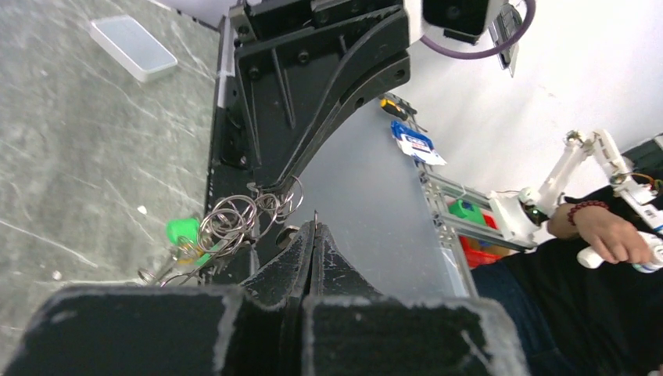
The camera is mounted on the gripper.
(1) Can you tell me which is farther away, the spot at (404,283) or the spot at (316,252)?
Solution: spot at (404,283)
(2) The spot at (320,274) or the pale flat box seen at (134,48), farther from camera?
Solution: pale flat box seen at (134,48)
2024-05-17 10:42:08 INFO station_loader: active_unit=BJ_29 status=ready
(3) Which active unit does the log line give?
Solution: The active unit is BJ_29.
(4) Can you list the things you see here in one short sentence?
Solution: I can see black gripper parts, a tangle of metal rings, a pale flat box, a blue and white packet, a white robot arm, and a person's hand.
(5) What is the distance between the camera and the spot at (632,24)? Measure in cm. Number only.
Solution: 120.8
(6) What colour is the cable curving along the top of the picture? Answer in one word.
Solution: Purple
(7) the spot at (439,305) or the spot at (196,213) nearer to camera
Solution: spot at (439,305)
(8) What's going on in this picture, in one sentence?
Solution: A tilted close-up shows a black gripper near a bunch of wire rings over a grey marbled surface, with a person holding part of a white robotic arm off to the right.
